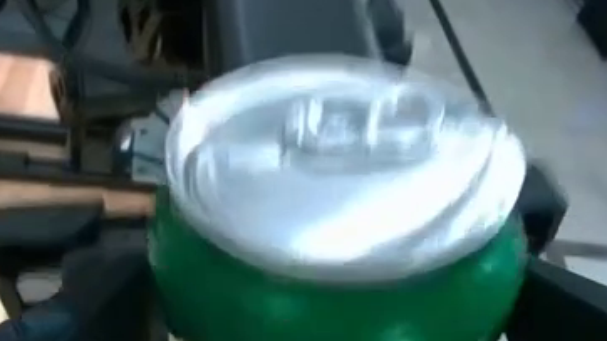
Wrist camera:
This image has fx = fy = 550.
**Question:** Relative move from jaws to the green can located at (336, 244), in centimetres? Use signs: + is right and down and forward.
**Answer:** [-0.4, -2.2, -2.9]

